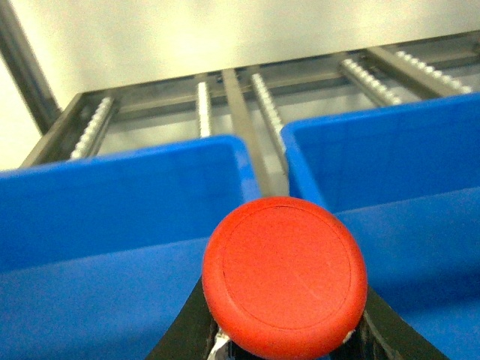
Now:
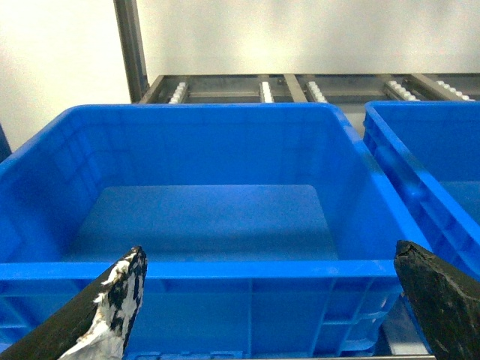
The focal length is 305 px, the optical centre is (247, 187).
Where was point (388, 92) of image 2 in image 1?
[344, 73]
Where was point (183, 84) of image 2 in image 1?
[107, 100]
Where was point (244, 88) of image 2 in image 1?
[179, 93]
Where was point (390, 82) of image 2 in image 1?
[345, 61]
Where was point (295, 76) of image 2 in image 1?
[234, 70]
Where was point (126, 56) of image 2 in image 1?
[20, 83]
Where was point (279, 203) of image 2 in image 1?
[196, 266]
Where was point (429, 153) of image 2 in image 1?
[379, 170]
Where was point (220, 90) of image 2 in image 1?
[153, 100]
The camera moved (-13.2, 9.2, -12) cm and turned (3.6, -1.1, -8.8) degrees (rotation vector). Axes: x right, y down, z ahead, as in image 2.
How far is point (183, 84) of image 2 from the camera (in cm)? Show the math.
Match in image 1: (107, 100)
Lens distortion: small
Corrected for the turn = (107, 100) rotated by (-3.6, 1.1, 8.8) degrees = (129, 102)
Disparity in x = 129 - 183 = -54 px
Pixels from centre = 129 - 247 = -118 px
Depth = (focal length * move right - pixels from centre * move ahead) / disparity = (305 * (-13.2) - (-118) * (-12)) / (-54) = (-4026 - 1416) / (-54) = -5442 / (-54) = 100.8 cm
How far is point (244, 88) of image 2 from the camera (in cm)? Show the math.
Match in image 1: (179, 93)
Lens distortion: small
Corrected for the turn = (179, 93) rotated by (-3.6, 1.1, 8.8) degrees = (200, 105)
Disparity in x = 200 - 244 = -44 px
Pixels from centre = 200 - 247 = -47 px
Depth = (focal length * move right - pixels from centre * move ahead) / disparity = (305 * (-13.2) - (-47) * (-12)) / (-44) = (-4026 - 564) / (-44) = -4590 / (-44) = 104.3 cm
